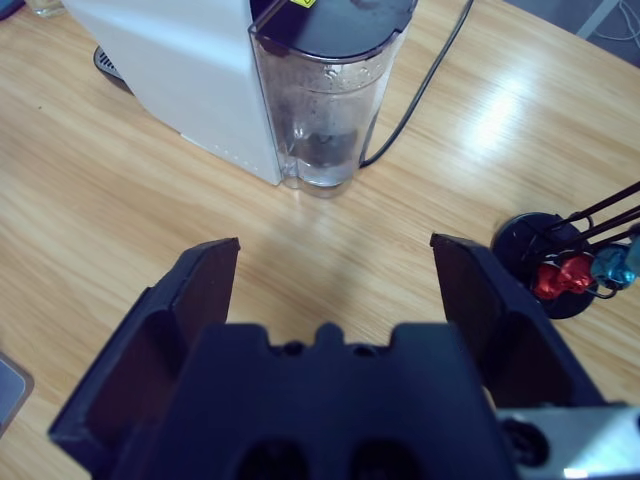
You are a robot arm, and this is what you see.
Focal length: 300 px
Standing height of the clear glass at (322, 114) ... 16.1 centimeters.
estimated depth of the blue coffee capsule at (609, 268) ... 20.5 centimeters.
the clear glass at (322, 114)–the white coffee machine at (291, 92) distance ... 2.4 centimeters.
